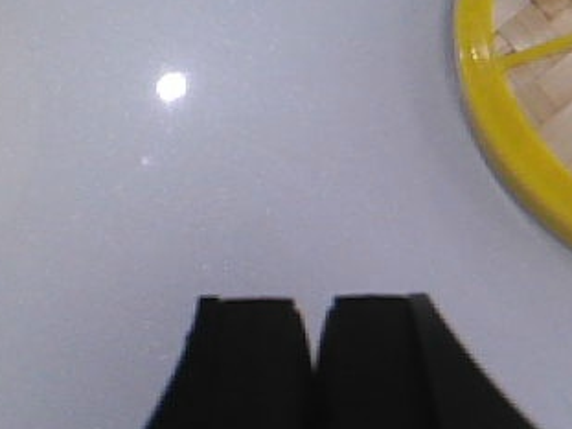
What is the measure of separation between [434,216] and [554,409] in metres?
0.079

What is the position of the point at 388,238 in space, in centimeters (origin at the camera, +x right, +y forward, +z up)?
(3.9, 34.2, -0.9)

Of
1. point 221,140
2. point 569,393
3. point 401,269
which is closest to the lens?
point 569,393

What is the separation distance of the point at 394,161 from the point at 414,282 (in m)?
0.050

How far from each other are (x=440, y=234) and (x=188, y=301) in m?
0.097

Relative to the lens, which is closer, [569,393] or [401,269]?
[569,393]

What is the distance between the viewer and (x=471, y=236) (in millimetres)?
339

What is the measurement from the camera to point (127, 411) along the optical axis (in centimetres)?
32.9

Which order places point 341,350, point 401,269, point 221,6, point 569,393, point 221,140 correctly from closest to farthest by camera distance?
point 341,350 → point 569,393 → point 401,269 → point 221,140 → point 221,6

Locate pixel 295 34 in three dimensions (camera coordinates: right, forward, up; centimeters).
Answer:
(0.4, 38.2, 7.7)

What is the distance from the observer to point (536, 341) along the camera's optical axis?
323mm

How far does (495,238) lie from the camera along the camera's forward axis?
0.339m

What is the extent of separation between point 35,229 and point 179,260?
6.0 cm

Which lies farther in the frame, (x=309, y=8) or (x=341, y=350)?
(x=309, y=8)

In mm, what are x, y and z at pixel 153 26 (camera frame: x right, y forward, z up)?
(-58, 391, 82)

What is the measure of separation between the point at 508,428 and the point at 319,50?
11.88 inches

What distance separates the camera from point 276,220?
350 mm

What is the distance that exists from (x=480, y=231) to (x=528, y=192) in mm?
24

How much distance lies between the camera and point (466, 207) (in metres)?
0.344

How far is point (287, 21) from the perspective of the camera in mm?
385

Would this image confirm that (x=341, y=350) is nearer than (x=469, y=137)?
Yes

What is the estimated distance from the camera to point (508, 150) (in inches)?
12.97

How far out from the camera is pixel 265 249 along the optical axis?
34.6cm
